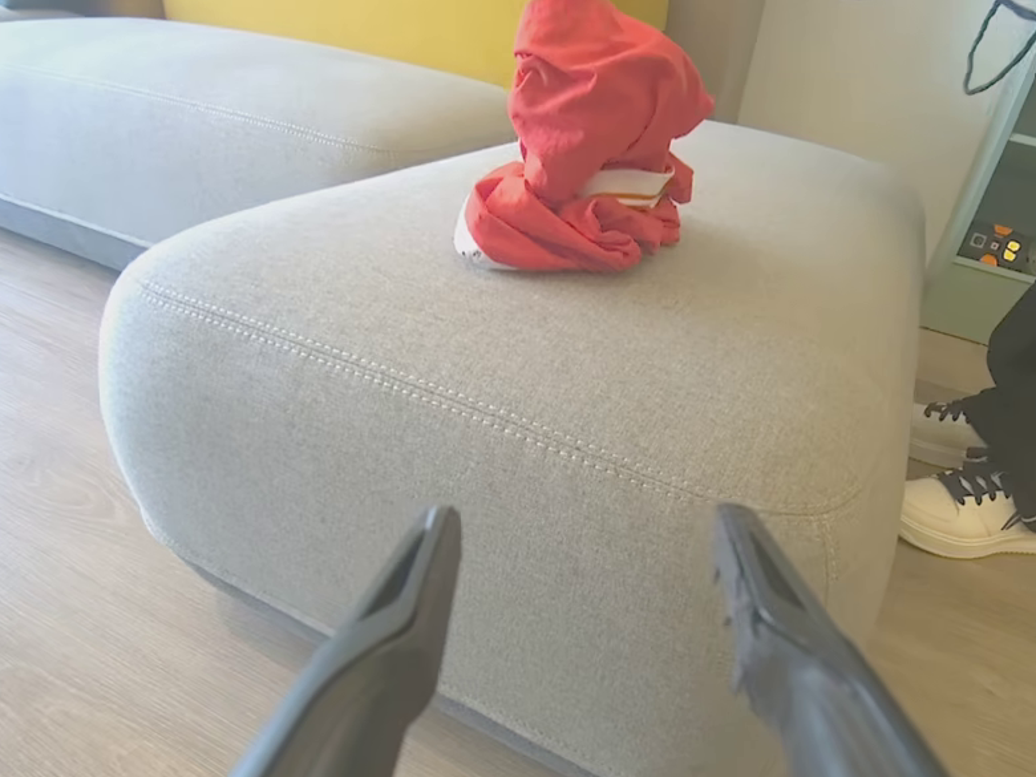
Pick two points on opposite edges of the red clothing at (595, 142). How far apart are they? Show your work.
True size ≈ 13.1 cm
Edges: (508, 115), (691, 172)
Apparent size = √((691 − 508)² + (172 − 115)²) = 192 px
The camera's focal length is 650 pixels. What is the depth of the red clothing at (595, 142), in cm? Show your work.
Depth = focal length × true size ÷ apparent size = 650 × 13.1 ÷ 192 = 44.3 cm
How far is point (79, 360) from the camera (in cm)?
89.4
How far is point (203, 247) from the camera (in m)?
0.444
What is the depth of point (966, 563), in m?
0.878
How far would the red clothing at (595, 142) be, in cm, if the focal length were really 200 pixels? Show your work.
Depth = focal length × true size ÷ apparent size = 200 × 13.1 ÷ 192 = 13.6 cm
